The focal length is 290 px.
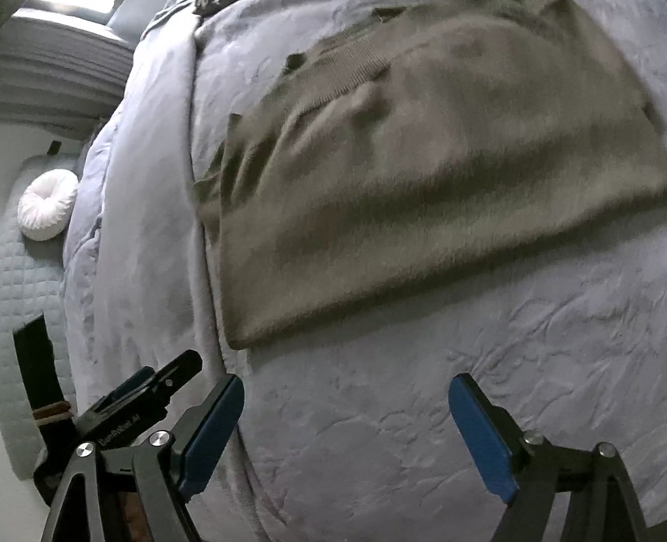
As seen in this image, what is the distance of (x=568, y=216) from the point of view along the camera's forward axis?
0.14m

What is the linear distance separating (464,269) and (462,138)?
9.8 cm

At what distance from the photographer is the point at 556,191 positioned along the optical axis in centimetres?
14.5

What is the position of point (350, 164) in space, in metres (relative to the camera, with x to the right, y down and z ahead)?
(0.013, -0.088, 0.230)

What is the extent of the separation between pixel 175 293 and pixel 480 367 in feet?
1.16

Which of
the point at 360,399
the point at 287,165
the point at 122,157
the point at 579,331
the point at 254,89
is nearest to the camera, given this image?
the point at 579,331

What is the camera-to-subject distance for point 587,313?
139mm

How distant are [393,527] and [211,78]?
68.1 centimetres

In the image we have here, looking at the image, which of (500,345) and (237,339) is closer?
(500,345)

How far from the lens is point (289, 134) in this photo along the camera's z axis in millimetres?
275

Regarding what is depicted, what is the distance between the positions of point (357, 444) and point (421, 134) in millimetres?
244

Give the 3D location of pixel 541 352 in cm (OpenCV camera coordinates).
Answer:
(13.9, 5.1, 15.4)

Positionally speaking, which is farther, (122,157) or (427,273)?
(122,157)

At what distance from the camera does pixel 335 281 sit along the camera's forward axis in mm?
223

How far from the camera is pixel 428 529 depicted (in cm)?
15.3

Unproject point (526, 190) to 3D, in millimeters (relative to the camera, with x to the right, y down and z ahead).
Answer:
(125, -56, 157)

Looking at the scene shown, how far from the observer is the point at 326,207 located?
0.24m

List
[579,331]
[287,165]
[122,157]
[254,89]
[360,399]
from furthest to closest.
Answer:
1. [122,157]
2. [254,89]
3. [287,165]
4. [360,399]
5. [579,331]

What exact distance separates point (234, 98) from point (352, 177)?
269 millimetres

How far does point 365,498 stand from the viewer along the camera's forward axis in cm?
18.5

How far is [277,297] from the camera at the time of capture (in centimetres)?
25.3

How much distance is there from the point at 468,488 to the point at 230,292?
28.1 cm

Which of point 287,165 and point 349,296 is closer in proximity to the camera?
point 349,296
